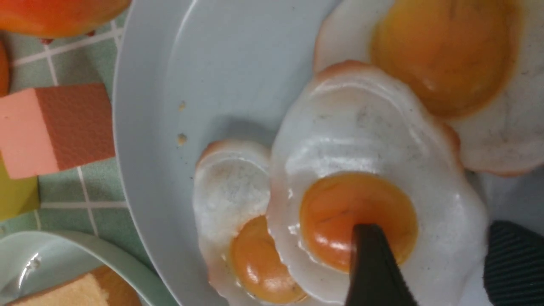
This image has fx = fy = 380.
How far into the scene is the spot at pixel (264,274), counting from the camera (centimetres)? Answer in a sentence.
That's 14.9 cm.
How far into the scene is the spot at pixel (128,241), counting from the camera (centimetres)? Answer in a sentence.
That's 20.1 cm.
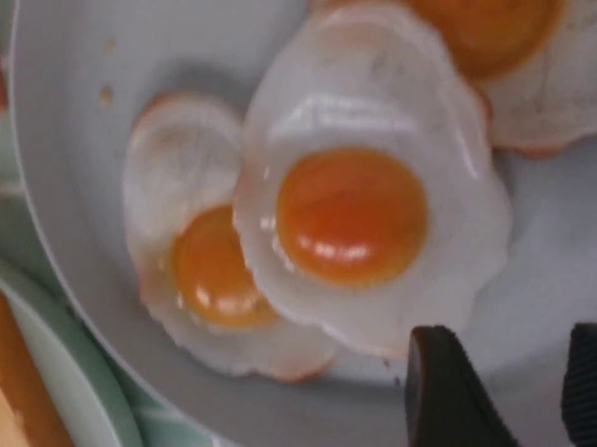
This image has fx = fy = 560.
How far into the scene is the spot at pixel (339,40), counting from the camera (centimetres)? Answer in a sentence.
That's 14.2 cm.
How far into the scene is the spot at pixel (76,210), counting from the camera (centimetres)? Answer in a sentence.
That's 17.7 cm.
